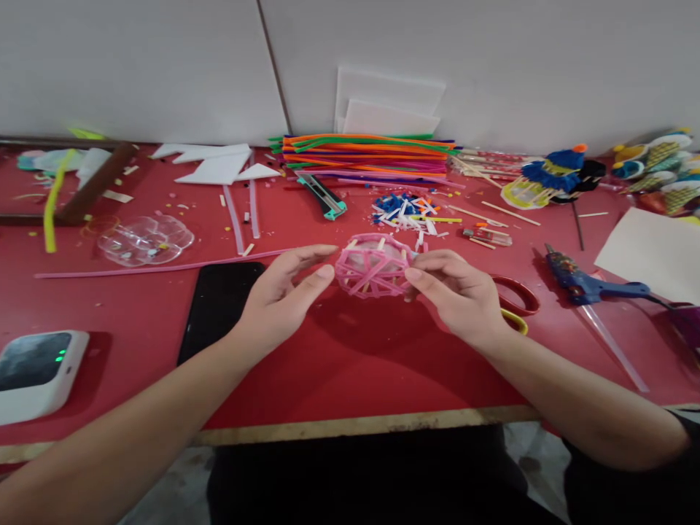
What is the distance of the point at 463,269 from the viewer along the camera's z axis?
0.20 meters

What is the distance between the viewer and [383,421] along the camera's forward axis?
22.5 centimetres

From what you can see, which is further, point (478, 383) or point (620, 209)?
point (620, 209)

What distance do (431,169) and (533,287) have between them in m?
0.33

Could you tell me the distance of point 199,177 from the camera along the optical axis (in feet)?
1.31

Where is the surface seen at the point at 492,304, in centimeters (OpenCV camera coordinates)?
(13.1, 5.0, 20.1)

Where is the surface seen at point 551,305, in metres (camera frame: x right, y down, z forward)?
(0.281, 0.080, 0.300)

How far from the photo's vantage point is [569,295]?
30.1 centimetres

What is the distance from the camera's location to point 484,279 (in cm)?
19.9

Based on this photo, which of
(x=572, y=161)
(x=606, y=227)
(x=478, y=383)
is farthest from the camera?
(x=606, y=227)

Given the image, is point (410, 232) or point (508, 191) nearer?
point (410, 232)

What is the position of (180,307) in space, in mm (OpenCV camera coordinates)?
(-200, 71, 284)

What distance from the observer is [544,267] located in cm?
32.4

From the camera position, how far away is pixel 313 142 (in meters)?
0.41

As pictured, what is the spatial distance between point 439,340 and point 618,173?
0.59m

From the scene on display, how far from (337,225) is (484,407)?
1.160ft

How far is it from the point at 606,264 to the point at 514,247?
14.7 cm

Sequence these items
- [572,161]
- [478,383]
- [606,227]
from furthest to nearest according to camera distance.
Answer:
1. [606,227]
2. [572,161]
3. [478,383]

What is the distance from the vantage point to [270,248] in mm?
331

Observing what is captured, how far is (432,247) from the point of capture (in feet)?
1.12

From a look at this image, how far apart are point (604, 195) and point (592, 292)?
1.070 ft

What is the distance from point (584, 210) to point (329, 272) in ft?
1.71

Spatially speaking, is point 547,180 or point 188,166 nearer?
point 547,180
